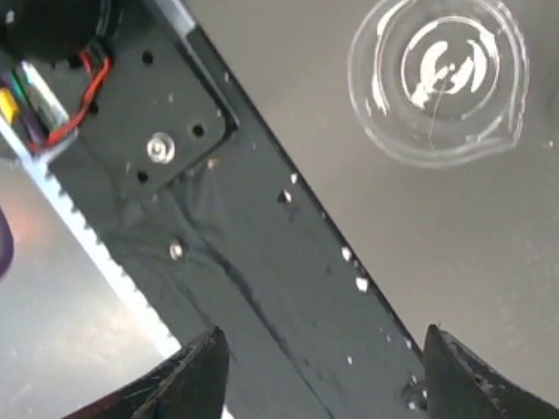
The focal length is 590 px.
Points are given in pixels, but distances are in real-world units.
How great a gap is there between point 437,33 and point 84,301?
0.788 ft

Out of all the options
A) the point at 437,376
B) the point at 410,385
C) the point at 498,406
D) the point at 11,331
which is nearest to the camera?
the point at 498,406

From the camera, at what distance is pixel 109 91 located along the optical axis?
0.298 m

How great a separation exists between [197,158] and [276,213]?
1.82 inches

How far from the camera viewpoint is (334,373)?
0.302 meters

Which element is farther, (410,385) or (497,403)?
(410,385)

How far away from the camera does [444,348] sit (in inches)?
4.78

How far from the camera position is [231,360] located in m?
0.319

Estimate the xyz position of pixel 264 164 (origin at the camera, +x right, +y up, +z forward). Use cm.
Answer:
(-0.7, 2.1, 28.9)

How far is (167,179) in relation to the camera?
0.984 feet

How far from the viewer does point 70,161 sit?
1.056 feet

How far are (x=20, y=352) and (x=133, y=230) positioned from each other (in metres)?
0.127

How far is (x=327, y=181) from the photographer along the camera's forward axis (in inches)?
11.05

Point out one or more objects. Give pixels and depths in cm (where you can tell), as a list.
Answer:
- larger clear dish (439, 69)
- black rail (297, 290): 29.8 cm

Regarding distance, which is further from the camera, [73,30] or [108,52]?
[108,52]

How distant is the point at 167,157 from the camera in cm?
29.6

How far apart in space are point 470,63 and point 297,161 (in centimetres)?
9.0

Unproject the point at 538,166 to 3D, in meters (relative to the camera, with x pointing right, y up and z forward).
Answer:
(0.112, 0.019, 0.245)
